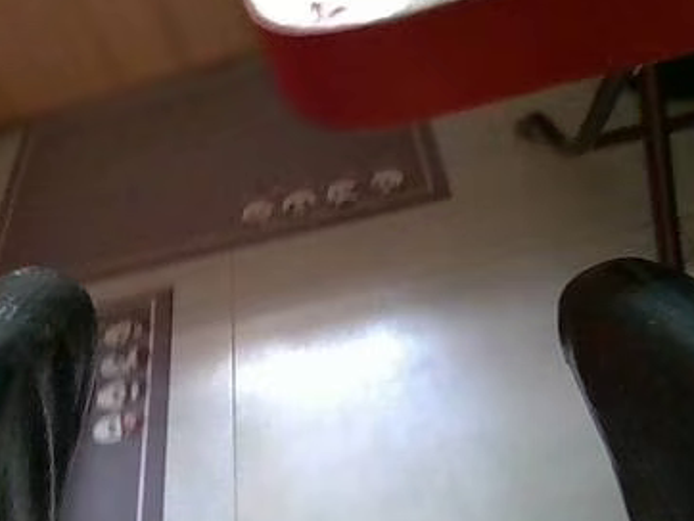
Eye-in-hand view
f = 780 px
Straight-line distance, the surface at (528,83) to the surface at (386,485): 70 centimetres.
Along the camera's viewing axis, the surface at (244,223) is 110 centimetres out.
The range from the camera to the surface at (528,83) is 17 centimetres.
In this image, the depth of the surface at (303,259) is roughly 102 centimetres.
